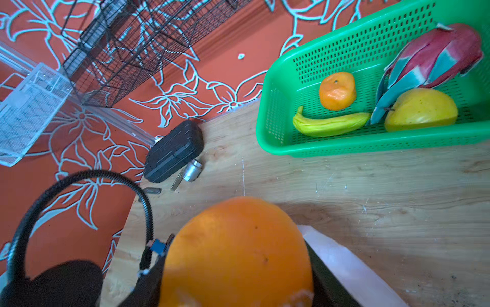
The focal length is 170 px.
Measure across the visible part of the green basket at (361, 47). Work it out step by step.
Physical size ≈ 24.6 cm
Edges: (369, 16), (379, 150)
Size in pixels = sqrt((379 - 369)^2 + (150 - 16)^2) = 134 px
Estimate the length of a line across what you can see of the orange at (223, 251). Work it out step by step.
Physical size ≈ 5.9 cm
Edges: (168, 252), (307, 251)
Size in pixels = sqrt((307 - 168)^2 + (252 - 251)^2) = 139 px
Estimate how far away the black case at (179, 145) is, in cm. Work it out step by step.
Physical size ≈ 26.0 cm
Edges: (143, 174), (200, 130)
Size in pixels = sqrt((200 - 143)^2 + (174 - 130)^2) = 72 px
Depth = focal length * physical size / size in pixels = 170 * 26.0 / 72 = 61.4 cm
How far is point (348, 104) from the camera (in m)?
0.36
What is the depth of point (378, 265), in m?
0.25
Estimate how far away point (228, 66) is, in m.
0.52
